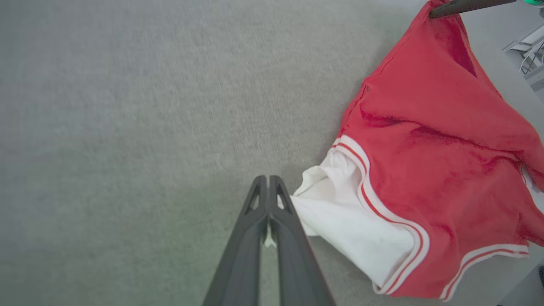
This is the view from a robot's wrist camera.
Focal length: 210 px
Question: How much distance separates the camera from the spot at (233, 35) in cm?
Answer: Roughly 21.2cm.

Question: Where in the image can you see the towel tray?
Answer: The camera can't see the towel tray from here.

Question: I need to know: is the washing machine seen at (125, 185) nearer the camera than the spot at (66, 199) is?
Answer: The camera can't see the washing machine from here.

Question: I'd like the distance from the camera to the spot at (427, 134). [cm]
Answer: It's 21.5cm away.

